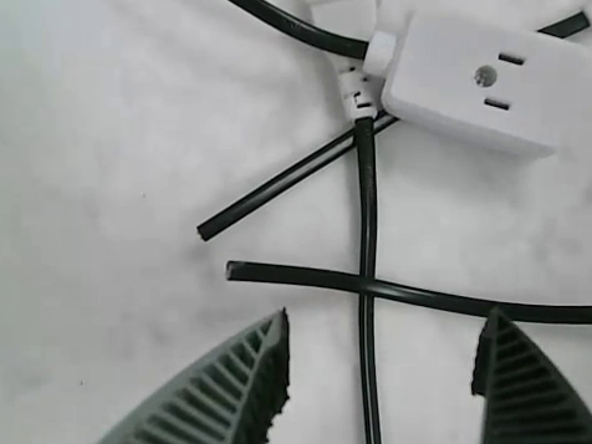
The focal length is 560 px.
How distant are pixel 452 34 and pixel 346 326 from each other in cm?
8.1

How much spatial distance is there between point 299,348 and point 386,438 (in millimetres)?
35

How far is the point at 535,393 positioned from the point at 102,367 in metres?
0.119

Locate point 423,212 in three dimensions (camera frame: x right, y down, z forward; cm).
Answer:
(3.5, -0.3, 15.4)

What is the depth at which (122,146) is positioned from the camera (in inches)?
6.36

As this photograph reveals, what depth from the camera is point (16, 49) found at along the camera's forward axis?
16.3cm

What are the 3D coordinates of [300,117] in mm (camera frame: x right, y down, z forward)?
(1, -29, 156)

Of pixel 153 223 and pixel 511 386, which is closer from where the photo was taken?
pixel 511 386

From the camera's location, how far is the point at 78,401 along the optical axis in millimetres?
167

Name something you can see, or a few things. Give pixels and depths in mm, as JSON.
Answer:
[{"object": "outlet socket", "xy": [481, 82], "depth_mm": 134}]

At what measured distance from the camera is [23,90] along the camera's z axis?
164 millimetres

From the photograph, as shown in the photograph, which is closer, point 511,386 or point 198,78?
point 511,386

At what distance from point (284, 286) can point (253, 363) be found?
0.168 ft

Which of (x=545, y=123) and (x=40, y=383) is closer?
(x=545, y=123)

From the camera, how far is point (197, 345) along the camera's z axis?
16.2cm

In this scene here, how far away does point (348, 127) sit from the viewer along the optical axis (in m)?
0.155

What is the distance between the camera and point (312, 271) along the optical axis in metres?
0.143

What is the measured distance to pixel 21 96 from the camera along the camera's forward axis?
164 mm
